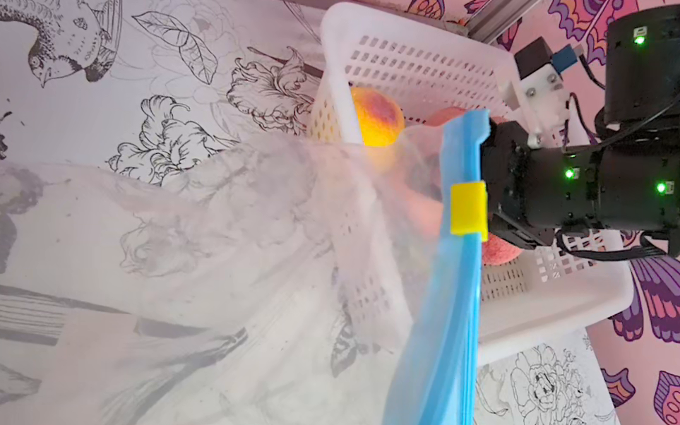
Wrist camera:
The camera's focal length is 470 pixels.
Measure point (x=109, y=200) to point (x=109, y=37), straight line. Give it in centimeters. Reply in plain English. The distance separating point (x=109, y=200) and point (x=109, y=37) is roughly 11.8 cm.
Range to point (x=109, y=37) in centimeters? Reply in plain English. In camera coordinates, point (x=109, y=37) has a depth of 37.8 cm.
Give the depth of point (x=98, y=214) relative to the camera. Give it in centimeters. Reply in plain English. The camera sees point (x=98, y=214) at a depth of 32.6 cm.
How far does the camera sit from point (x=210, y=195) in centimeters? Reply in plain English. Point (x=210, y=195) sits 37.2 cm from the camera.
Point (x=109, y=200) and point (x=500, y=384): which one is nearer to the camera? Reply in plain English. Comparing point (x=109, y=200) with point (x=500, y=384), the nearer to the camera is point (x=109, y=200).
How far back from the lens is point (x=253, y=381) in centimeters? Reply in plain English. In camera coordinates, point (x=253, y=381) has a depth of 33.6 cm.
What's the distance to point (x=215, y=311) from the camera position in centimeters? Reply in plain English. Point (x=215, y=311) appears at a camera distance of 34.1 cm.
